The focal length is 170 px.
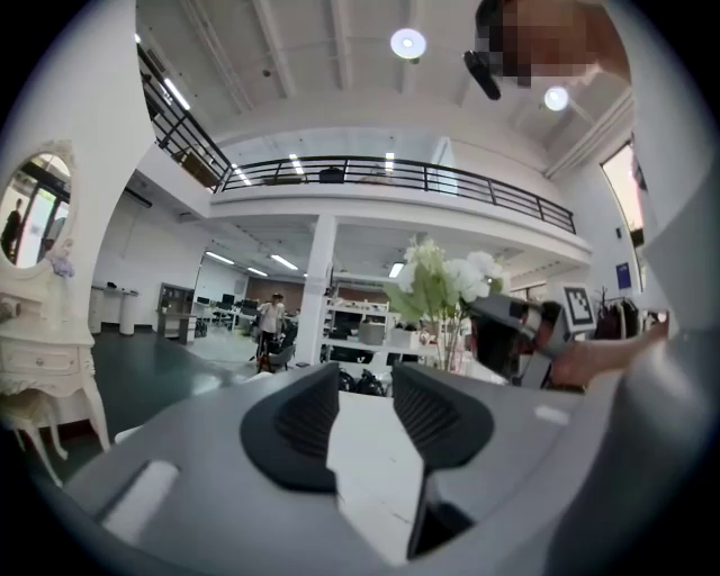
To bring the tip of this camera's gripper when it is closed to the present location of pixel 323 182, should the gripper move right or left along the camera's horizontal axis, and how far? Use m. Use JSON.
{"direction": "left", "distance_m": 0.692}

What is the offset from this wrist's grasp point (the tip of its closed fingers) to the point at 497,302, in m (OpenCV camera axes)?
(0.159, -0.029, 0.067)

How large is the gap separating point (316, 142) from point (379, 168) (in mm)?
3838

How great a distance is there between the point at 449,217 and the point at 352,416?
2453 millimetres

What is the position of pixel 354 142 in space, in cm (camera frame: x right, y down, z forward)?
(-24.3, -456.0, 459.8)

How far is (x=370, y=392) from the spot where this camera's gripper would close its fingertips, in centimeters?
184.2

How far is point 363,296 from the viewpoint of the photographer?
684.1 cm

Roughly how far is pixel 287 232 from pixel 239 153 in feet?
15.999

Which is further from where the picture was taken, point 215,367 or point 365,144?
point 365,144

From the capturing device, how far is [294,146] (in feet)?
15.465

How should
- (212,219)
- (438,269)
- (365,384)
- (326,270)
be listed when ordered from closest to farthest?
(438,269) → (365,384) → (326,270) → (212,219)

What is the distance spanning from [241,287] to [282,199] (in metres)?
4.977

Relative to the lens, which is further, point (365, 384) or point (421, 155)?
point (421, 155)

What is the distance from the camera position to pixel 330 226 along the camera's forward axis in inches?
84.72

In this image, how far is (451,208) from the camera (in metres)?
2.108

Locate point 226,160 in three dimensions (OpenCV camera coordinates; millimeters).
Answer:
(-2733, -2464, 2426)

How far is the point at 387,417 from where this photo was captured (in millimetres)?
540

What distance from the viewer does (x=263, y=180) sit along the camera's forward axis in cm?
277.0

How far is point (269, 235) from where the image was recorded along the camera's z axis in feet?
12.057

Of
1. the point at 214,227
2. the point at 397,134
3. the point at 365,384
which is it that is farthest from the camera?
the point at 397,134

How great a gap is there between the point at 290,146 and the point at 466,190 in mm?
5712

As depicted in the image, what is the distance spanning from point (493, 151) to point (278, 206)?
15.789 feet

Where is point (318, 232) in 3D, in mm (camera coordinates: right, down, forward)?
(-570, -659, 2142)

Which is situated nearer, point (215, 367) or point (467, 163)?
point (215, 367)

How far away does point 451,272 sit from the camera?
202 millimetres

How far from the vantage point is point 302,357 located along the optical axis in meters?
1.854

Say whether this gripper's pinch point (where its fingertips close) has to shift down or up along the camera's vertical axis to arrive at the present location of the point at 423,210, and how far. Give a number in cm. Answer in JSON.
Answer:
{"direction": "up", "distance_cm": 103.1}
